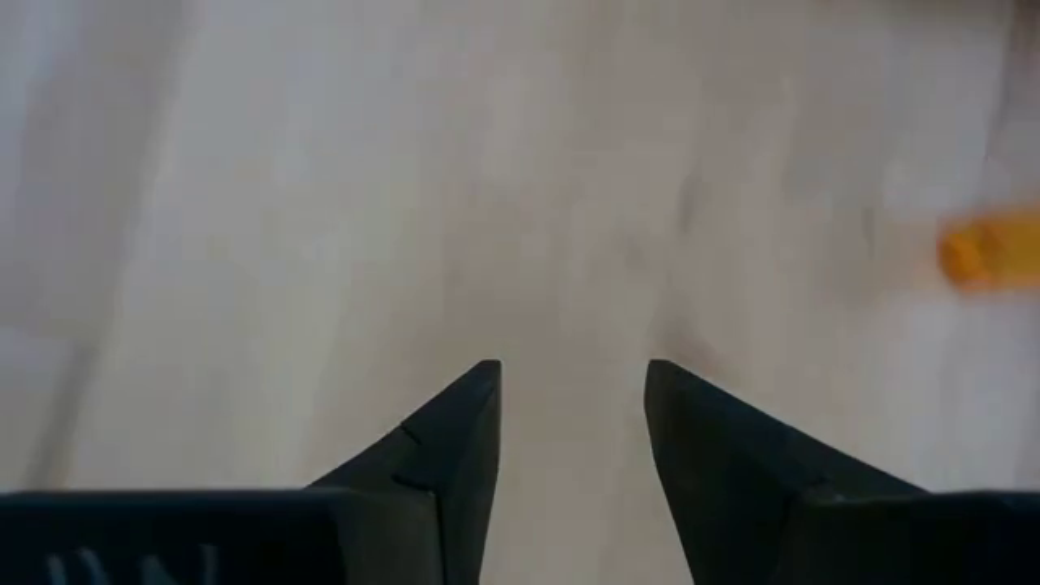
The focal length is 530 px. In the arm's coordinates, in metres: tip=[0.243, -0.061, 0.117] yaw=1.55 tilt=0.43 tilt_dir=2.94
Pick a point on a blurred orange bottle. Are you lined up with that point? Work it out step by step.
Blurred orange bottle: at (992, 252)
Where the gripper would land: (524, 361)
Gap right in the image ≈ 0.203 m
Gap up in the image ≈ 0.046 m
Image right, in the arm's axes = (cos(yaw), sin(yaw)) = (cos(1.55), sin(1.55)) = (0.021, 1.000)
Image up, in the arm's axes = (-sin(yaw), cos(yaw)) = (-1.000, 0.021)
Move = gap right · image right + gap up · image up = 0.203 · (0.021, 1.000) + 0.046 · (-1.000, 0.021) = (-0.042, 0.204) m
Goal = tip + move = (0.243, -0.061) + (-0.042, 0.204) = (0.201, 0.143) m
Distance to move = √((-0.042)² + 0.204²) = 0.208 m
Lined up (within 0.02 m)? 0.208 ≥ 0.02, so no
